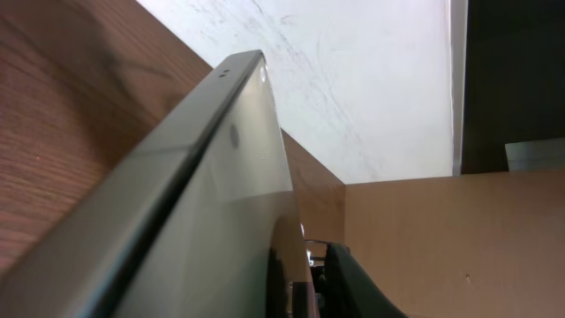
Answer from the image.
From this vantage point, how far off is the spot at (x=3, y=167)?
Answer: 0.241 m
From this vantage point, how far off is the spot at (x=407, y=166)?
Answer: 0.879 m
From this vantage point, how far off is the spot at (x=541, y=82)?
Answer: 0.556 m
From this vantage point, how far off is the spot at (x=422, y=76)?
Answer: 0.480 m
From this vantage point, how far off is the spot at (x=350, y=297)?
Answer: 0.071 m
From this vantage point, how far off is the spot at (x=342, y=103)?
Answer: 0.574 m
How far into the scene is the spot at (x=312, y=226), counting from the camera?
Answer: 0.797 m
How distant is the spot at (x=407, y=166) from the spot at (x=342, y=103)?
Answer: 0.423 m
